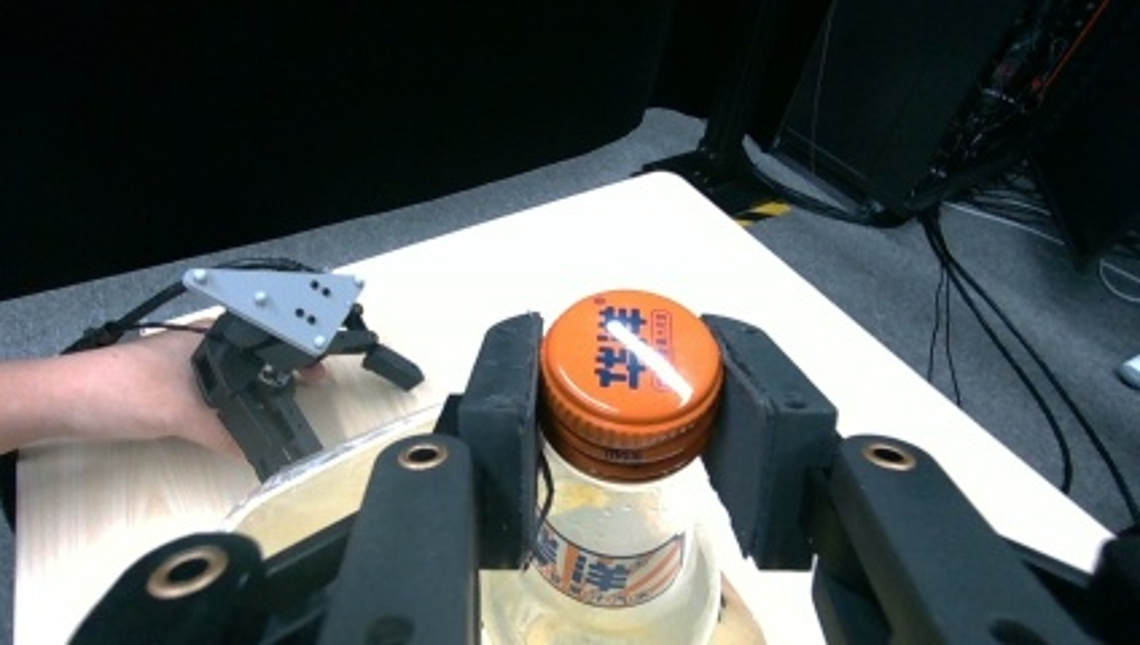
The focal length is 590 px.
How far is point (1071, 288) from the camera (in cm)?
152.4
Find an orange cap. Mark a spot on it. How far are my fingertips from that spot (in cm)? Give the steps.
Where the fingertips would meet: pixel (615, 356), depth ≈ 11.2 cm
Orange cap: pixel (630, 353), depth ≈ 8.6 cm
Ahead = object depth - fingertip depth = 8.6 - 11.2 = -2.6 cm
Right of the fingertips ≈ 0.0 cm
Down from the fingertips ≈ -0.2 cm
Total distance = √(ahead² + right² + down²) = √((-2.6)² + 0.0² + (-0.2)²) = 2.6 cm
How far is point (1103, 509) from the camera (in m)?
1.100
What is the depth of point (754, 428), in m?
0.077
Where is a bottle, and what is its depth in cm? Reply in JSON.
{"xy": [638, 530], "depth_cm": 9.3}
